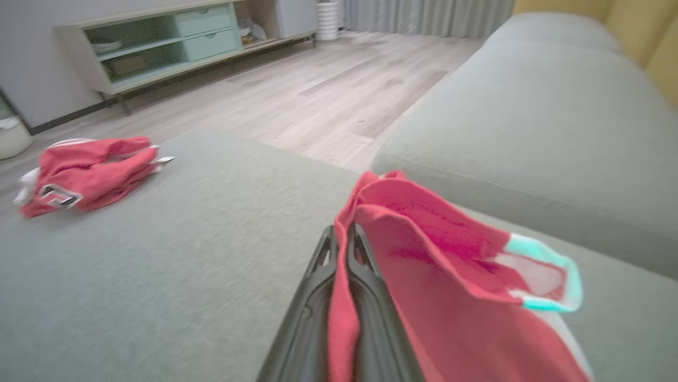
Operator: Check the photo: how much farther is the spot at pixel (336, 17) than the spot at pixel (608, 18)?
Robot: 1.30 m
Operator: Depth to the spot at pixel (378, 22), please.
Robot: 3.26 m
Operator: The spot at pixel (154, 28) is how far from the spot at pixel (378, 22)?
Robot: 2.57 m
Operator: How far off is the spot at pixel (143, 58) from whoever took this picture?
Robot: 1.81 m
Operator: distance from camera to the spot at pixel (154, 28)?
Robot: 1.80 m
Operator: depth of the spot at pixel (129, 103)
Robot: 1.80 m
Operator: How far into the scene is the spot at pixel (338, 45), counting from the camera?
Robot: 2.79 m
